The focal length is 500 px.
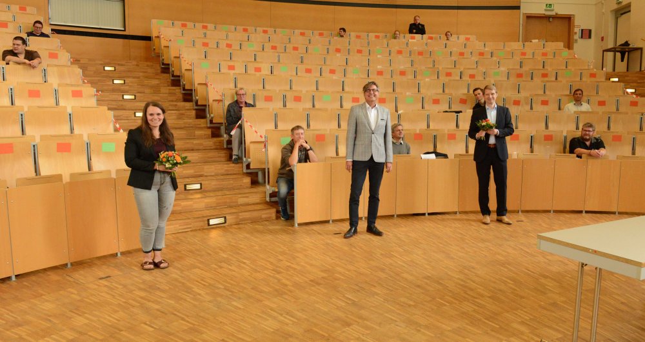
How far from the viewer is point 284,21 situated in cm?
983

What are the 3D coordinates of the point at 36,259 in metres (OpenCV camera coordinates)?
(-1.61, 0.50, 2.82)

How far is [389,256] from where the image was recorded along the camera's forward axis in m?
3.16

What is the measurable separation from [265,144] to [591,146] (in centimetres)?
301

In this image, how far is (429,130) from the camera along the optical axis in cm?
487

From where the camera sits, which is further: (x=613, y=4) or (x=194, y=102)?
(x=613, y=4)

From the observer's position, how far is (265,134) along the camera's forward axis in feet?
14.2

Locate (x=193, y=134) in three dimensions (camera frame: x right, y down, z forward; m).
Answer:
(-1.35, -0.38, 5.23)

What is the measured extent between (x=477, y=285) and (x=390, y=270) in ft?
1.61

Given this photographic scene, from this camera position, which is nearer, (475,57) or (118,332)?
(118,332)

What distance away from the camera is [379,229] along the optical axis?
3.88 metres

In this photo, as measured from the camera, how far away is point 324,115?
5.09 m

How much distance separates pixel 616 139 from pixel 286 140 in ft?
10.6

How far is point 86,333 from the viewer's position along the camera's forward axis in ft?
6.86

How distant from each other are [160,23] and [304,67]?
9.56 feet

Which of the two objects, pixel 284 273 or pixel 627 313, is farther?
pixel 284 273

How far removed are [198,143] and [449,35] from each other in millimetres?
6471

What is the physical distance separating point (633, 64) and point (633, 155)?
21.4ft

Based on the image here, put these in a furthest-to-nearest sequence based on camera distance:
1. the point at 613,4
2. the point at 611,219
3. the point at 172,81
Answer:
the point at 613,4, the point at 172,81, the point at 611,219

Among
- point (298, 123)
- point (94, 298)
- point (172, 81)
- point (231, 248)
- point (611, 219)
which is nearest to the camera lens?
point (94, 298)

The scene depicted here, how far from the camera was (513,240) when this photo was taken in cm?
357

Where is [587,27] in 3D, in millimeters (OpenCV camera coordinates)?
(5715, -3098, 10805)

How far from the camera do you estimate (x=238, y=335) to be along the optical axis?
2061 mm
